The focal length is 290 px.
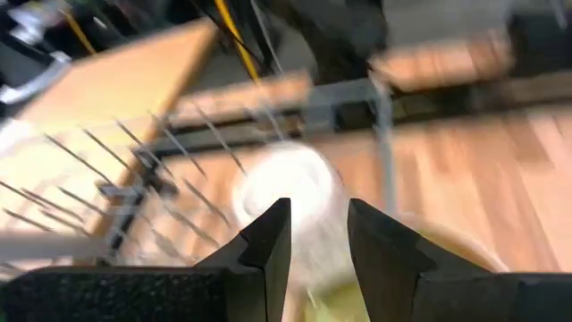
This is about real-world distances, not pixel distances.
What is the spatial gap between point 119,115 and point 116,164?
22.9 cm

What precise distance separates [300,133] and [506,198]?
289 millimetres

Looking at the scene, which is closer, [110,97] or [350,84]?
[350,84]

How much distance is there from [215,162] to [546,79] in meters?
0.500

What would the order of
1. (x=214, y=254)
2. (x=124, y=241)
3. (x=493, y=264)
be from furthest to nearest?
(x=124, y=241) → (x=493, y=264) → (x=214, y=254)

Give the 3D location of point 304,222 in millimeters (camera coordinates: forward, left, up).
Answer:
(205, -11, -41)

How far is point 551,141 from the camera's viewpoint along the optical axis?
1.068ft

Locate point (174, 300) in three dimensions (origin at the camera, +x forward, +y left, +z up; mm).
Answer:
(35, 14, -17)

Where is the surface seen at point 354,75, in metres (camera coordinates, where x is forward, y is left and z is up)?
(0.344, -0.078, 0.106)

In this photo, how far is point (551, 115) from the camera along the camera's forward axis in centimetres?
34.6

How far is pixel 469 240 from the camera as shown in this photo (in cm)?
29.1

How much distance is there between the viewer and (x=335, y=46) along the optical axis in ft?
1.077

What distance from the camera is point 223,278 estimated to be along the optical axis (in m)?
0.035

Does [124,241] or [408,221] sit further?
[124,241]

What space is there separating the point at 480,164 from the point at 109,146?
0.742 m

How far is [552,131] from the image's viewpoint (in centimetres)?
33.3

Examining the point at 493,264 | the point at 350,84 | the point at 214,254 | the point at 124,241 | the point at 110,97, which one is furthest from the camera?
the point at 110,97

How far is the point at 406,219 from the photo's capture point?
32.8 centimetres

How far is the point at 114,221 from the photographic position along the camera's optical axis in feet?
1.617

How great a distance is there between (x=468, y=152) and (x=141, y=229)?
0.489m

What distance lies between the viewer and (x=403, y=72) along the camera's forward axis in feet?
1.606

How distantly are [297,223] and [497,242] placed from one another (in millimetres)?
215
